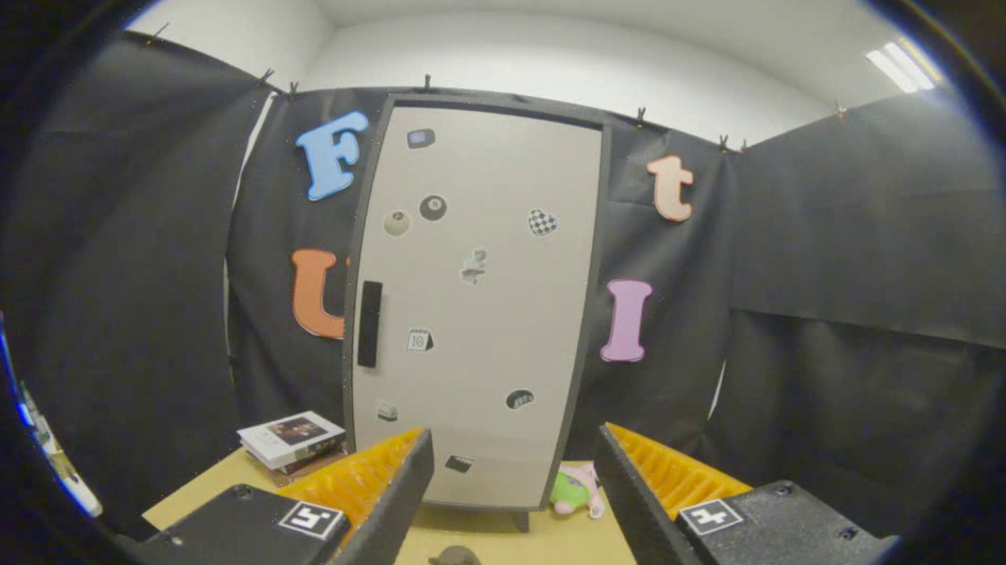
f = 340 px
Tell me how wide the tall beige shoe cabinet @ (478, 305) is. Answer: 39.8 centimetres
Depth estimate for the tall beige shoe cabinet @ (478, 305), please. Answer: 54.8 centimetres
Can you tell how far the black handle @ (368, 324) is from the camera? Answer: 53.5 centimetres
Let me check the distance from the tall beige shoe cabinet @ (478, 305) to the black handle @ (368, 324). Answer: 18.6 centimetres
